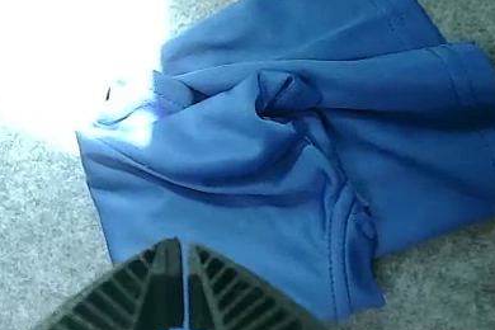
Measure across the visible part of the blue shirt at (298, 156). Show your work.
Physical span ~ 15.6 cm
Edges: (206, 18), (373, 269)
Apparent span = sqrt((373 - 206)**2 + (269 - 18)**2) = 301 px
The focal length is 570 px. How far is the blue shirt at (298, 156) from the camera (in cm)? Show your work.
Depth = focal length * physical span / apparent span = 570 * 15.6 / 301 = 29.5 cm
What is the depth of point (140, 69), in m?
0.32
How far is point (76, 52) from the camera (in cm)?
32.9
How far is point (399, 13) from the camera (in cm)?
29.2
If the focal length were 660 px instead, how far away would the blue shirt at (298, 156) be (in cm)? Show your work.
Depth = focal length * physical span / apparent span = 660 * 15.6 / 301 = 34.2 cm
